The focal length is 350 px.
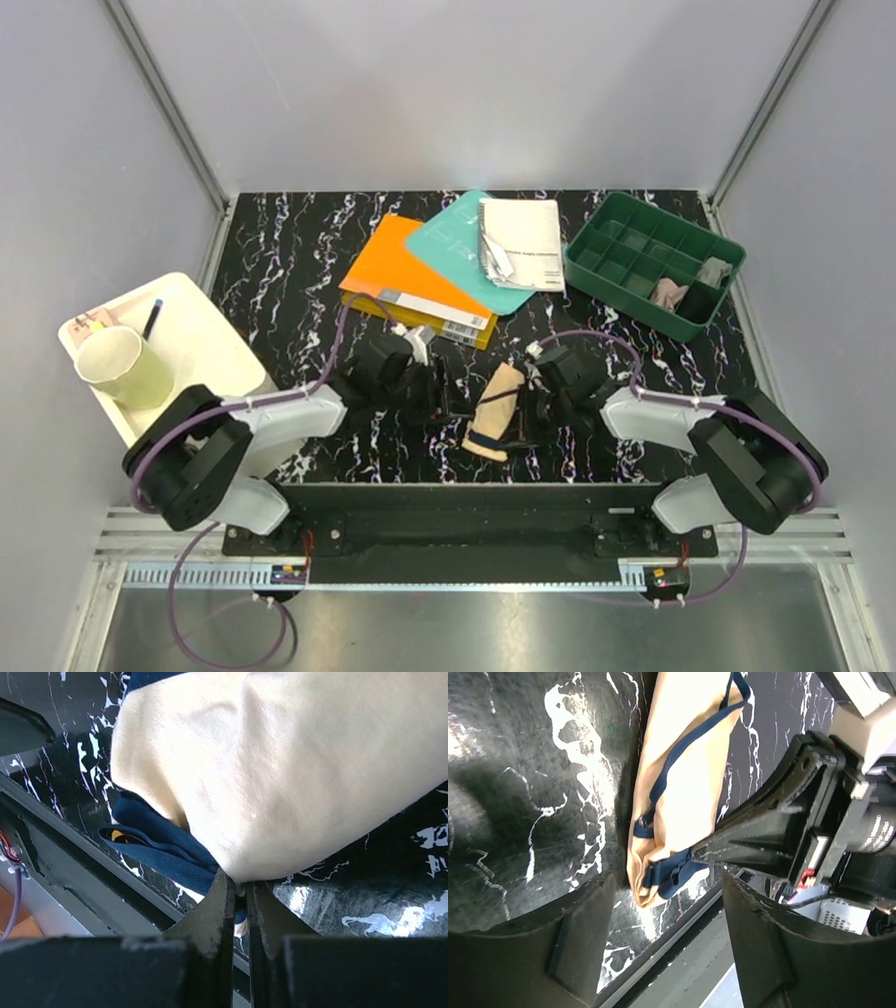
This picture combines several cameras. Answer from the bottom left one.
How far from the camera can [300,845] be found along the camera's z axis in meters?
0.103

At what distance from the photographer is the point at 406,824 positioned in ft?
0.307

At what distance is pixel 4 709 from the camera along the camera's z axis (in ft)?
0.463

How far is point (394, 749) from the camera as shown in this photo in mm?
74

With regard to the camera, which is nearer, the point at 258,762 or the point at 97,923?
the point at 258,762

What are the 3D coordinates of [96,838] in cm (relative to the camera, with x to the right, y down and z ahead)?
(-8.9, -0.1, 25.2)

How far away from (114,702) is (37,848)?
0.267 meters

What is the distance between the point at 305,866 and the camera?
0.114 metres

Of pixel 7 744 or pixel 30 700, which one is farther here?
pixel 30 700

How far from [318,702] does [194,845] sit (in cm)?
7.8

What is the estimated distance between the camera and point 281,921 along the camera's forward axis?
8.7 cm

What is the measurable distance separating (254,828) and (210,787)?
0.065ft

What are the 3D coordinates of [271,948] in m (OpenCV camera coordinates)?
(0.009, 0.021, 0.068)

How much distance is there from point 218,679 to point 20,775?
261mm

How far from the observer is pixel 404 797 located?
83mm

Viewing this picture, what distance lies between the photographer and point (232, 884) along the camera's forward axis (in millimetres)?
123

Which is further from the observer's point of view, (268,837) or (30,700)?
(30,700)

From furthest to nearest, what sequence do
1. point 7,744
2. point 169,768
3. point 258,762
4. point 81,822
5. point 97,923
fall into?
point 97,923, point 81,822, point 7,744, point 169,768, point 258,762

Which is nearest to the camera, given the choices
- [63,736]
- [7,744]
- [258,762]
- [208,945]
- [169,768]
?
[208,945]

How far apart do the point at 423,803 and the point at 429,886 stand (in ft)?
0.087

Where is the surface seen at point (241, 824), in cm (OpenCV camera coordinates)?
(0.5, -0.5, 10.8)

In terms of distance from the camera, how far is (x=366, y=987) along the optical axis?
31mm

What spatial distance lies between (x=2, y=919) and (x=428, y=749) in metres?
0.726
